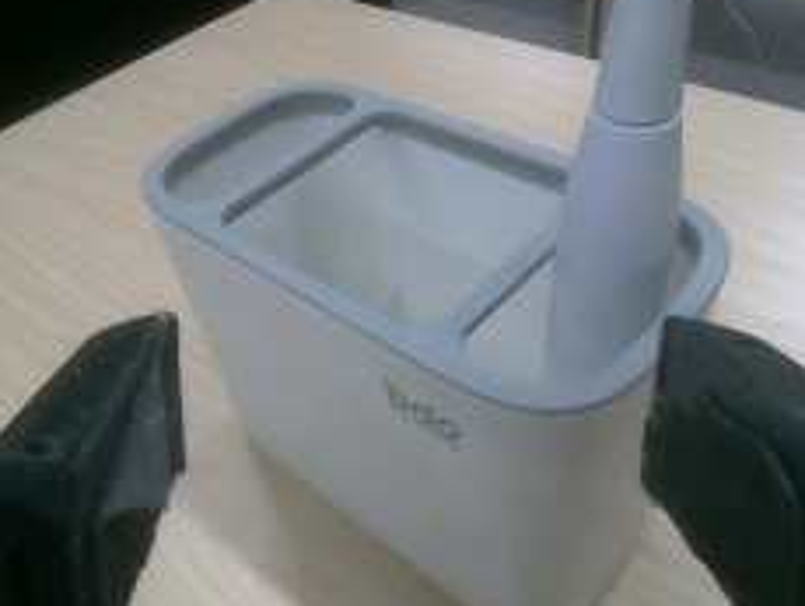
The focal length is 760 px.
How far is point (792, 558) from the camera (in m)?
0.071
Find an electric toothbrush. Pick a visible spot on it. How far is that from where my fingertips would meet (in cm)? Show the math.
Where the fingertips would meet: pixel (405, 356), depth ≈ 11.2 cm
Electric toothbrush: pixel (621, 194), depth ≈ 14.3 cm
Ahead = object depth - fingertip depth = 14.3 - 11.2 = 3.1 cm
Right of the fingertips ≈ 4.3 cm
Down from the fingertips ≈ -2.9 cm
Total distance = sqrt(ahead^2 + right^2 + down^2) = sqrt(3.1^2 + 4.3^2 + (-2.9)^2) = 6.0 cm
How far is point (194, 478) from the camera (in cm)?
27.6
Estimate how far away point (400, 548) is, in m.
0.233
